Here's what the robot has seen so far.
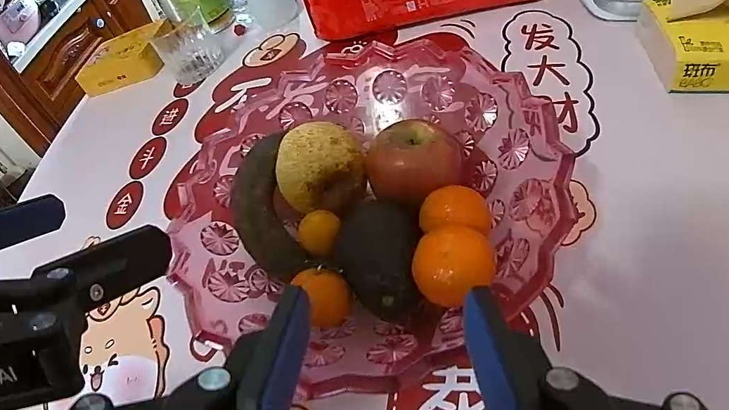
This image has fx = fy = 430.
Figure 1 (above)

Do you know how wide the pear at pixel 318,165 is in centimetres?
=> I'd say 6.3 cm.
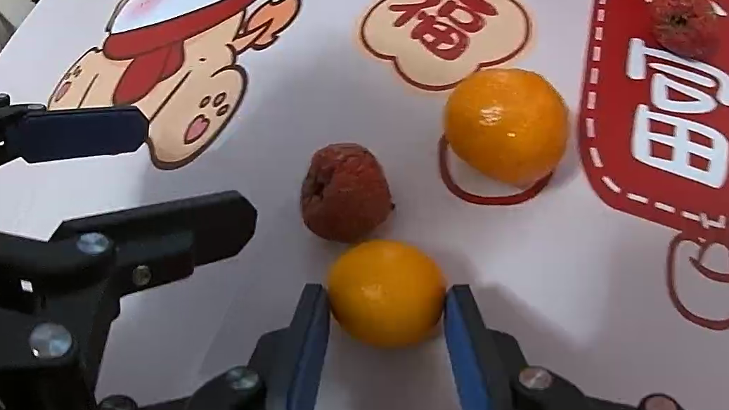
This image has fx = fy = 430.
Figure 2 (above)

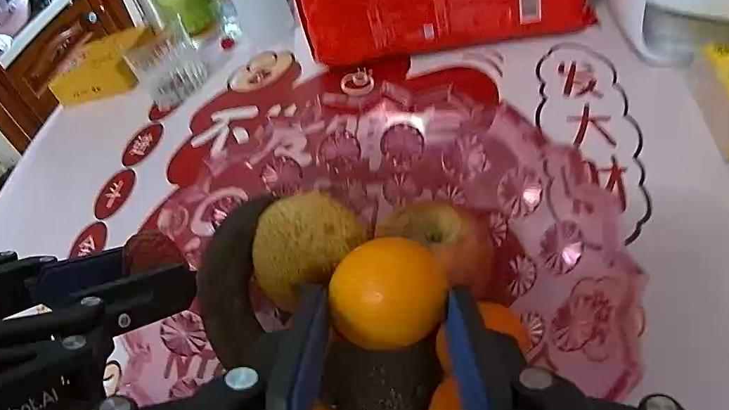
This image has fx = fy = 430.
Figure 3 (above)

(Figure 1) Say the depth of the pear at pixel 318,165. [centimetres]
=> The depth is 28.2 cm.
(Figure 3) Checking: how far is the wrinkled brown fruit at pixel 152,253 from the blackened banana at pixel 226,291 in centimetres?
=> Around 6.6 cm.
